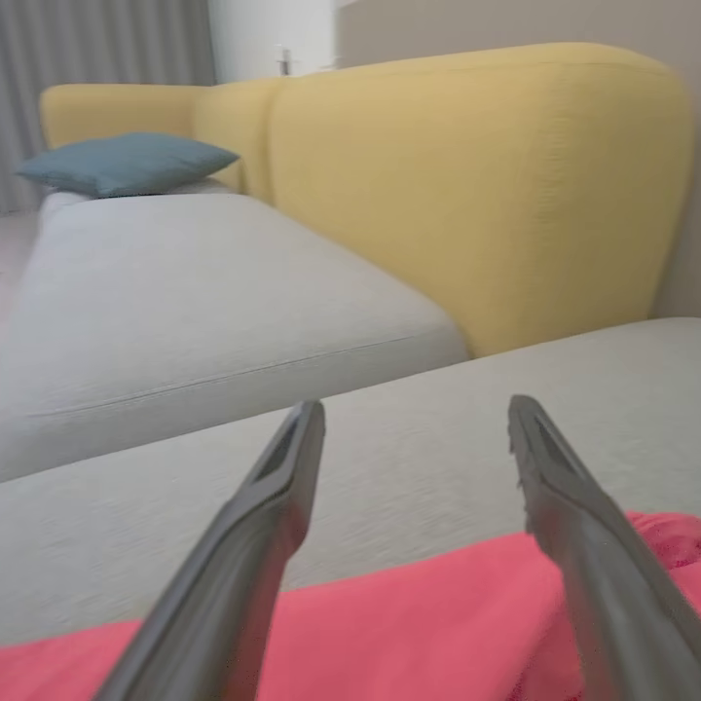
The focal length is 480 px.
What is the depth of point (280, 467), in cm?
8.2
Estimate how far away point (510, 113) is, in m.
0.577
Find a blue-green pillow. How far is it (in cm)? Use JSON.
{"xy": [134, 164], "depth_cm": 133.9}
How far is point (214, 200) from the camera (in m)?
1.250
